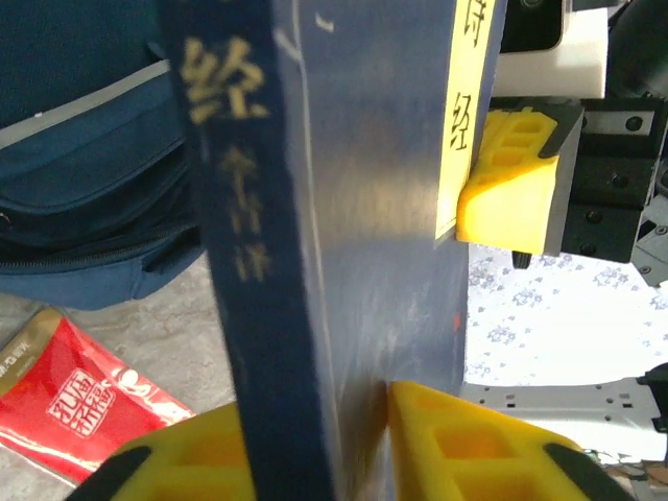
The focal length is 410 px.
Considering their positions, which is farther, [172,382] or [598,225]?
[172,382]

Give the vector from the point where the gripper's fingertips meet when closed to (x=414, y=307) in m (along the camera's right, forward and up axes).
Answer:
(0.017, 0.007, 0.021)

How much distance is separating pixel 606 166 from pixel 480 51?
9.2cm

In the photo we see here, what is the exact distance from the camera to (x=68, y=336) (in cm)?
28.5

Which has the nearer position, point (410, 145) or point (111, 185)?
point (410, 145)

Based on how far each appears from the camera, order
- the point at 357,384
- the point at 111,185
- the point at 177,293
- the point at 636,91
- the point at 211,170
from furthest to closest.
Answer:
1. the point at 177,293
2. the point at 111,185
3. the point at 636,91
4. the point at 357,384
5. the point at 211,170

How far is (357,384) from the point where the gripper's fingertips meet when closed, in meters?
0.032

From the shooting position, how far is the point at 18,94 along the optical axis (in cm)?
25.4

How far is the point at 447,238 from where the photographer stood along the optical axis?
0.125 meters

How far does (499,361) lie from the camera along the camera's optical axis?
2.441 feet

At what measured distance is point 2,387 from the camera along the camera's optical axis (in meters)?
0.245

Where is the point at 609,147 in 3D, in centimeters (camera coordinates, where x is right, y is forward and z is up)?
(11.5, 17.2, 4.4)

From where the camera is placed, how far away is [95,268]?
0.859 feet

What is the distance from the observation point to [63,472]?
26.0 cm

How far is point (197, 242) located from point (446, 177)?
0.272 m

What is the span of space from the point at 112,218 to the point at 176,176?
0.063m

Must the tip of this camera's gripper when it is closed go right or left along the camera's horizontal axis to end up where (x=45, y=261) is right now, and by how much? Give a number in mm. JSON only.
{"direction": "left", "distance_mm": 178}

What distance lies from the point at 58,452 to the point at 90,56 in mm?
275

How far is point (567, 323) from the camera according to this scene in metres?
0.674

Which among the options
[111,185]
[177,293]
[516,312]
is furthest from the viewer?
[516,312]

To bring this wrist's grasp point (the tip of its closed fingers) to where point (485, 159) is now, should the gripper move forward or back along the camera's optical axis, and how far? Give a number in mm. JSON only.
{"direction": "forward", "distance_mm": 50}

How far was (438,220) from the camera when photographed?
112 millimetres

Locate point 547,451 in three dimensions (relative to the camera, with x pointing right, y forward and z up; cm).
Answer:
(3.1, 6.0, -3.0)

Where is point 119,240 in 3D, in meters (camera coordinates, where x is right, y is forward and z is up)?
(-0.150, 0.277, 0.007)

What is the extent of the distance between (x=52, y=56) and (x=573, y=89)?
322 mm

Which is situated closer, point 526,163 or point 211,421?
point 211,421

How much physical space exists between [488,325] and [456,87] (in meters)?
0.697
